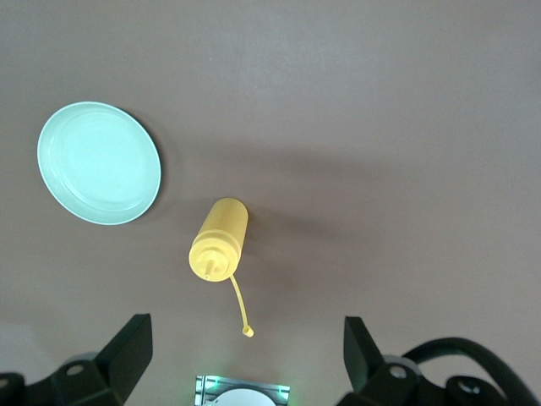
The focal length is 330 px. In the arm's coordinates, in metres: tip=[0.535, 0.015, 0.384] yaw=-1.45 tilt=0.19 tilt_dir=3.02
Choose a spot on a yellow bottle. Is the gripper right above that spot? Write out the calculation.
Yellow bottle: at (221, 237)
Where the gripper would land: (274, 171)
Error right in the image ≈ -0.060 m
Error up in the image ≈ -0.052 m
Image right, in the arm's axes = (cos(yaw), sin(yaw)) = (cos(-1.45), sin(-1.45)) = (0.121, -0.993)
Image up, in the arm's axes = (-sin(yaw), cos(yaw)) = (0.993, 0.121)
Move = error right × image right + error up × image up = -0.060 × (0.121, -0.993) + (-0.052) × (0.993, 0.121) = (-0.059, 0.053) m
Goal = tip + move = (0.535, 0.015) + (-0.059, 0.053) = (0.476, 0.068) m
Distance to move = √((-0.059)² + 0.053²) = 0.079 m
Lined up (within 0.02 m)? 0.079 ≥ 0.02, so no
